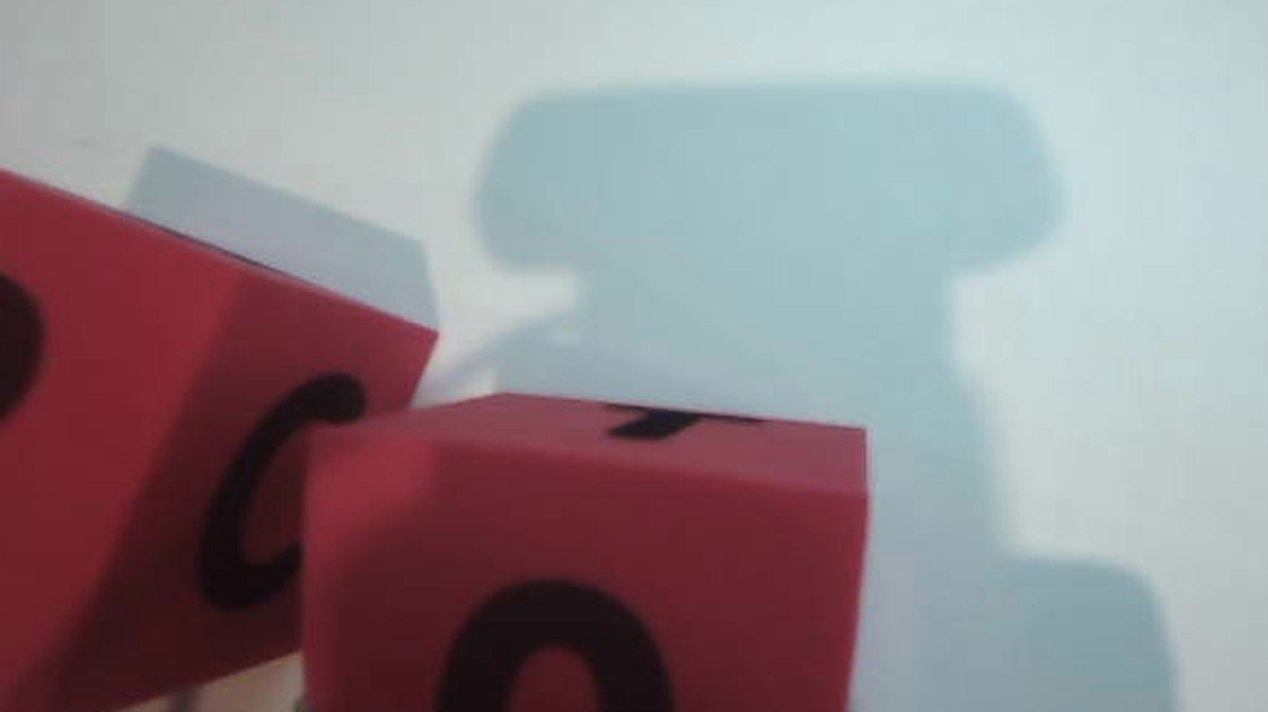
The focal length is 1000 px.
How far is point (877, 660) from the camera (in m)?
0.13
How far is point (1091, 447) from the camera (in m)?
0.13
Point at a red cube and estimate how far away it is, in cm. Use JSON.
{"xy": [583, 609], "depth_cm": 8.5}
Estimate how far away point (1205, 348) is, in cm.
13.3
